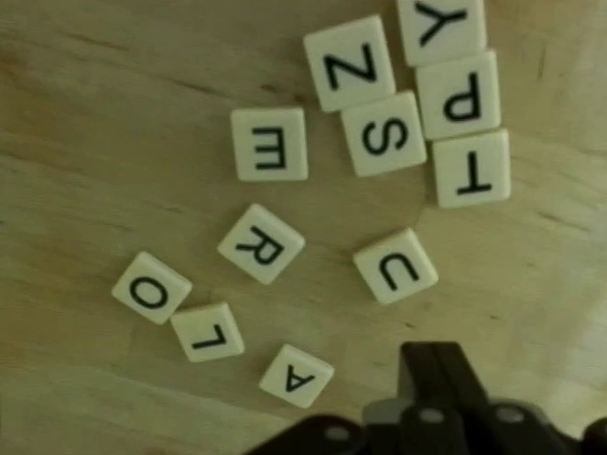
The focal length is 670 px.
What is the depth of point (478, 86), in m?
0.161
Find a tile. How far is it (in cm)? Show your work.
Position in the image: (348, 54)
Opposite edges: (340, 25), (362, 104)
Span in pixels = √((362 - 340)² + (104 - 25)²) = 82 px
Physical span ≈ 1.9 cm
Distance from the camera = focal length · physical span / span in pixels = 670 · 1.9 / 82 = 15.5 cm
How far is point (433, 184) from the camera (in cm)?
18.0
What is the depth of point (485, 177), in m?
0.174
